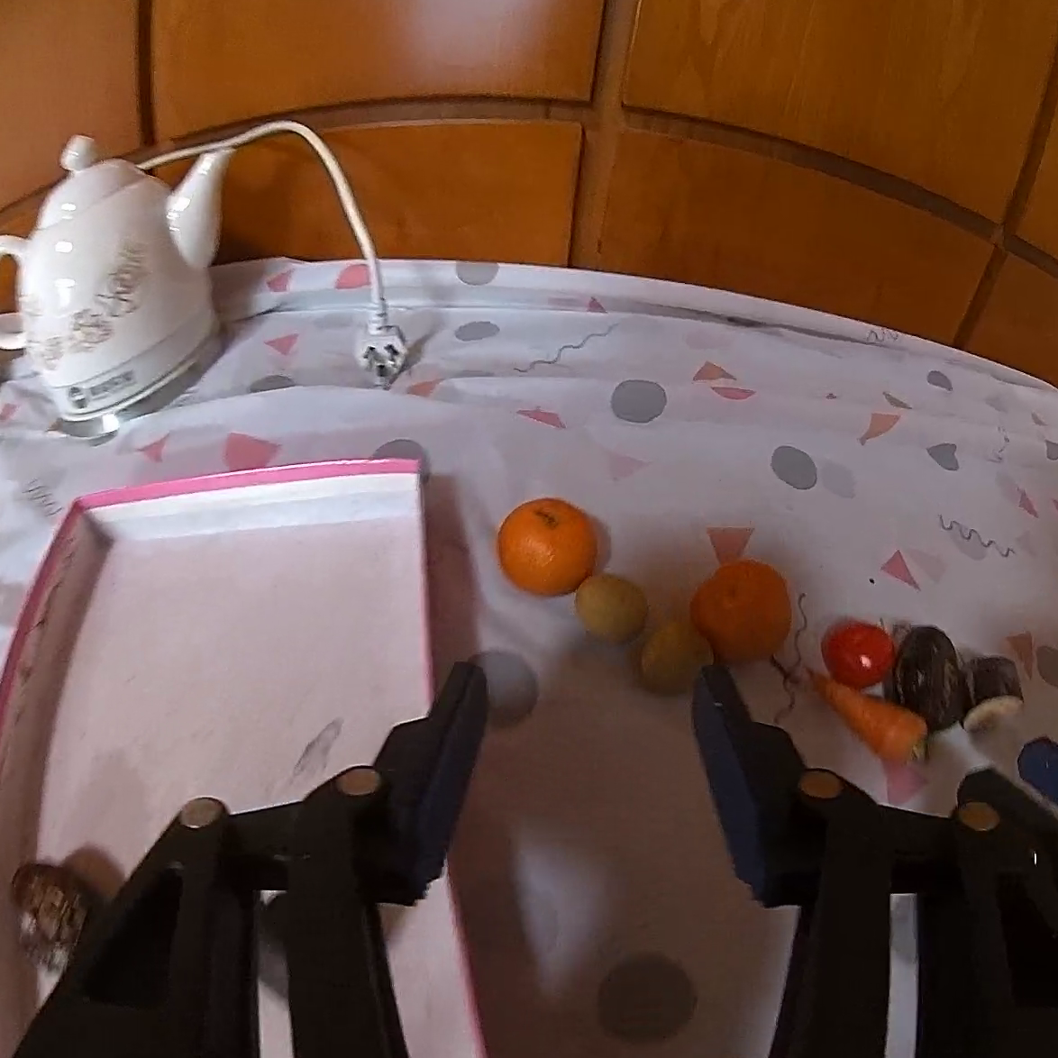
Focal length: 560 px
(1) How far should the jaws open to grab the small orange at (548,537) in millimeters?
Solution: 38 millimetres
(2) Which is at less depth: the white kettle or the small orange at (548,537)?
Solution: the small orange
